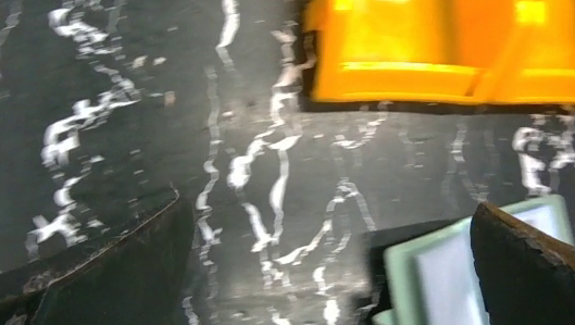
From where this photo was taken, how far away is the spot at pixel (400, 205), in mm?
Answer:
324 mm.
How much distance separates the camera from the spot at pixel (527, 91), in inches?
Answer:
11.9 in.
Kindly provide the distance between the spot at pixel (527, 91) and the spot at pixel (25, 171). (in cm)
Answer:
31.9 cm.
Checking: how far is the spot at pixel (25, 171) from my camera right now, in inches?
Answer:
11.3 in.
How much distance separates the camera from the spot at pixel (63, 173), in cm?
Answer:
29.1 cm.
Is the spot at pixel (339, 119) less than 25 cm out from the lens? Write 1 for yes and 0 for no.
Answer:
0
